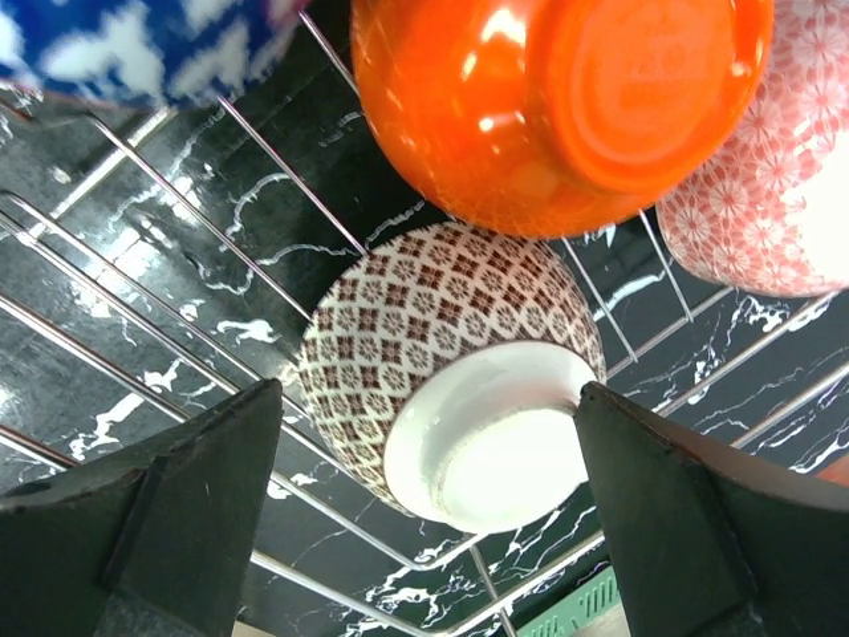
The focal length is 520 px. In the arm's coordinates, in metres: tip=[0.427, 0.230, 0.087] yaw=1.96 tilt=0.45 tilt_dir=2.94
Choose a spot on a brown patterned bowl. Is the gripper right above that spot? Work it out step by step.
Brown patterned bowl: at (453, 348)
Where the gripper would land: (423, 391)
Offset right in the image: about 0.010 m
Offset up in the image: about 0.010 m
Image right, in the arm's axes = (cos(yaw), sin(yaw)) = (cos(1.96), sin(1.96)) = (-0.379, 0.925)
Image up, in the arm's axes = (-sin(yaw), cos(yaw)) = (-0.925, -0.379)
Move = offset right * image right + offset up * image up = 0.010 * (-0.379, 0.925) + 0.010 * (-0.925, -0.379) = (-0.013, 0.005) m
Goal = tip + move = (0.427, 0.230) + (-0.013, 0.005) = (0.414, 0.235) m
Length of the move = sqrt((-0.013)^2 + 0.005^2) = 0.014 m
Lined up (within 0.02 m)? 0.014 < 0.02, so yes
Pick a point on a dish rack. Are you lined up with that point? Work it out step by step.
Dish rack: at (13, 438)
Where the gripper would land: (423, 391)
Offset right in the image: about -0.151 m
Offset up in the image: about -0.048 m
Image right, in the arm's axes = (cos(yaw), sin(yaw)) = (cos(1.96), sin(1.96)) = (-0.379, 0.925)
Image up, in the arm's axes = (-sin(yaw), cos(yaw)) = (-0.925, -0.379)
Move = offset right * image right + offset up * image up = -0.151 * (-0.379, 0.925) + (-0.048) * (-0.925, -0.379) = (0.102, -0.121) m
Goal = tip + move = (0.427, 0.230) + (0.102, -0.121) = (0.529, 0.109) m
Length of the move = sqrt(0.102^2 + (-0.121)^2) = 0.158 m
Lined up (within 0.02 m)? 0.158 >= 0.02, so no
